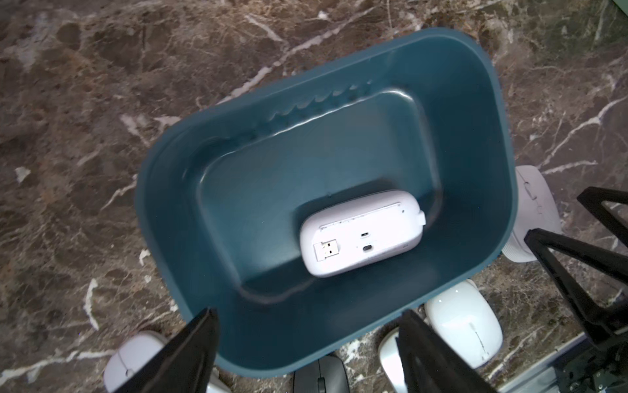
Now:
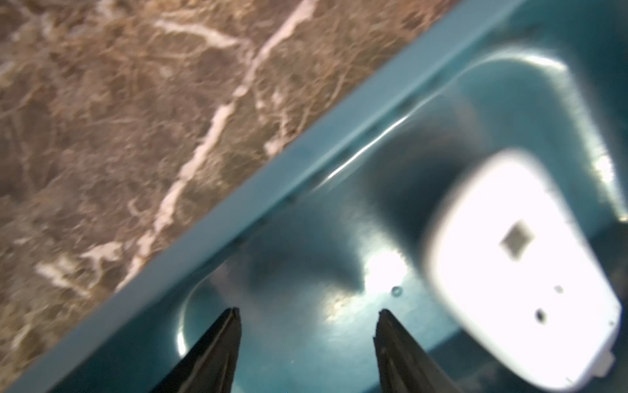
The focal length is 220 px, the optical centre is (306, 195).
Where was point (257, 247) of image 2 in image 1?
[261, 147]
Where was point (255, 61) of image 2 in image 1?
[288, 52]
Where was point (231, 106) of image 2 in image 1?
[269, 69]
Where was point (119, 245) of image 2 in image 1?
[180, 119]
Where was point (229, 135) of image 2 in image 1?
[264, 82]
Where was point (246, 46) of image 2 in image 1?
[285, 44]
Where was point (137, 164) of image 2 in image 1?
[209, 78]
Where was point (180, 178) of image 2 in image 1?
[231, 95]
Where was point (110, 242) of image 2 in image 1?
[175, 116]
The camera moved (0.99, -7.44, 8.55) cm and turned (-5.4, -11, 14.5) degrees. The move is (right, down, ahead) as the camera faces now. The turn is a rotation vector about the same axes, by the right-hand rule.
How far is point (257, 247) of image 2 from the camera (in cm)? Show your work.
In image 1: (261, 147)
Lens distortion: small
Corrected for the turn = (261, 147) rotated by (5.4, 11, -14.5) degrees = (290, 134)
Disparity in y = 134 - 247 = -113 px
Pixels from centre = 134 - 195 = -61 px
Depth = (focal length * move down - pixels from centre * move ahead) / disparity = (220 * (-7.44) - (-61) * 8.55) / (-113) = (-1636.8 - (-521.55)) / (-113) = -1115.25 / (-113) = 9.9 cm
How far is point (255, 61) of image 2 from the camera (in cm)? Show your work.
In image 1: (288, 52)
Lens distortion: small, but non-square pixels can throw off triangulation
Depth ~ 9.2 cm
